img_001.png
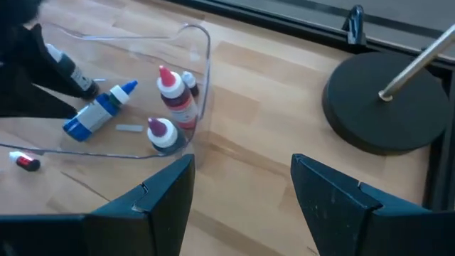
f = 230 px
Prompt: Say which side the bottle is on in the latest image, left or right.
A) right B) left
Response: B) left

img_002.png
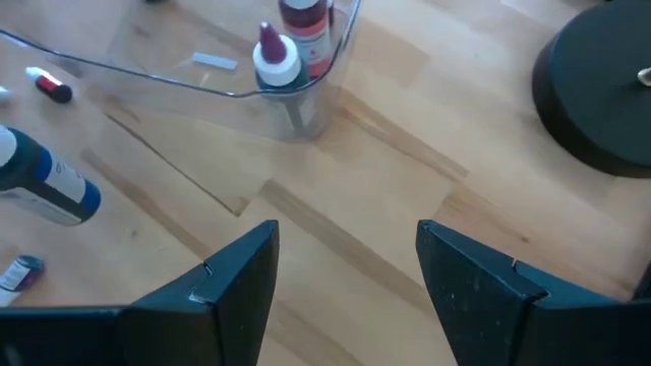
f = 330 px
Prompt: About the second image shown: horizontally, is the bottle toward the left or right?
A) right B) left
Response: B) left

